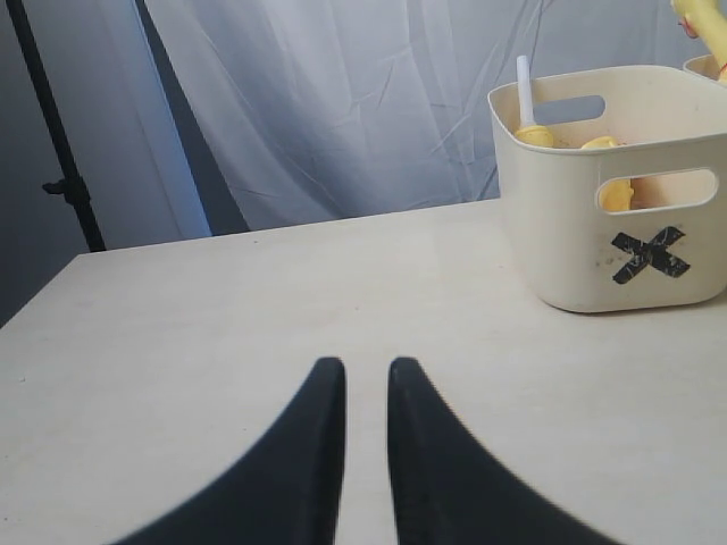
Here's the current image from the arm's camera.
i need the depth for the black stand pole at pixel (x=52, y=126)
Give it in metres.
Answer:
0.772
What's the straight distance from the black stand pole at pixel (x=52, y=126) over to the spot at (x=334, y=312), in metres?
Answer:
0.521
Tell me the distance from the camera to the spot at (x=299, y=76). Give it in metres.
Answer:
0.829
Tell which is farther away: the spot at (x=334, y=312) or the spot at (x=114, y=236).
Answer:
spot at (x=114, y=236)
